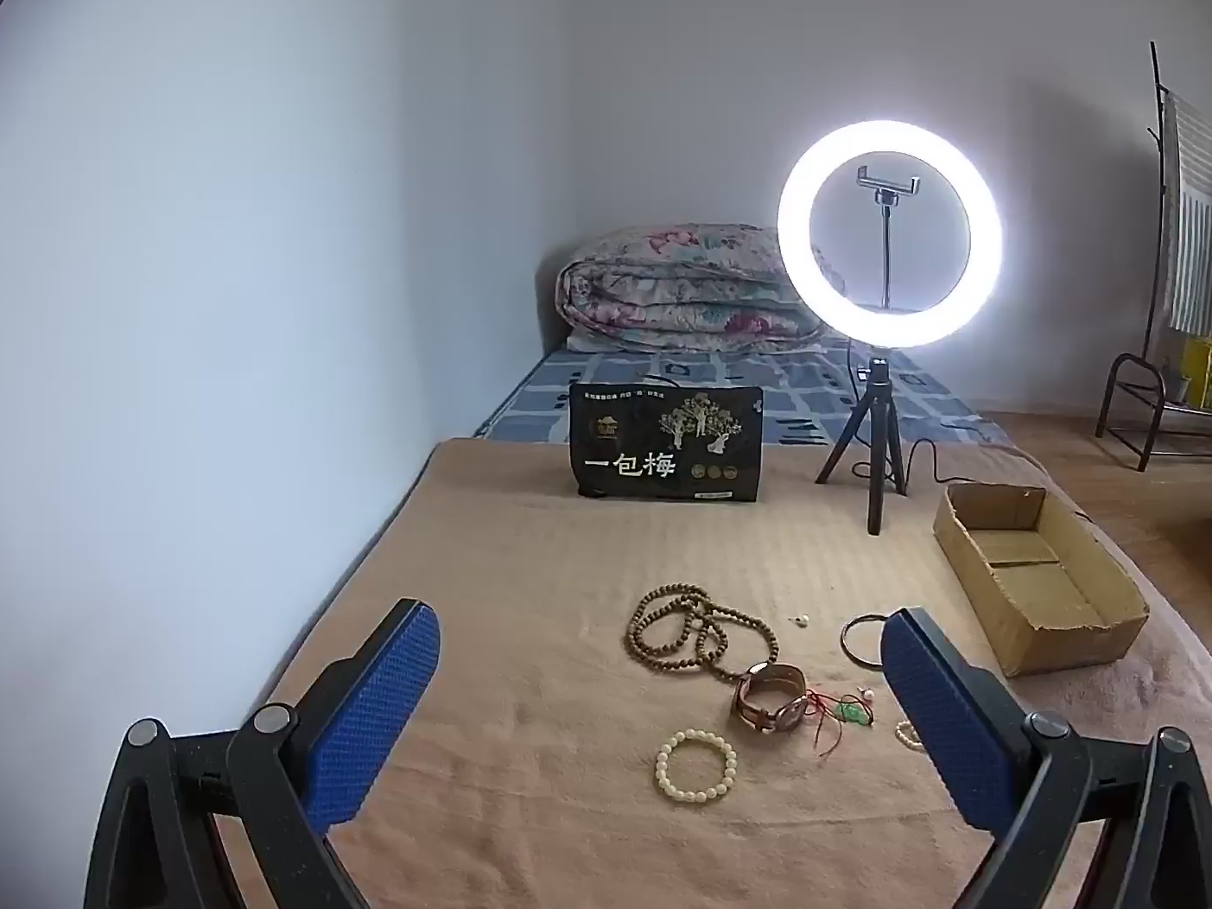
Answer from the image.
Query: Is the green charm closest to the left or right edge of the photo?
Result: right
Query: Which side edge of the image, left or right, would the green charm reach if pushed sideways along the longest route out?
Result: left
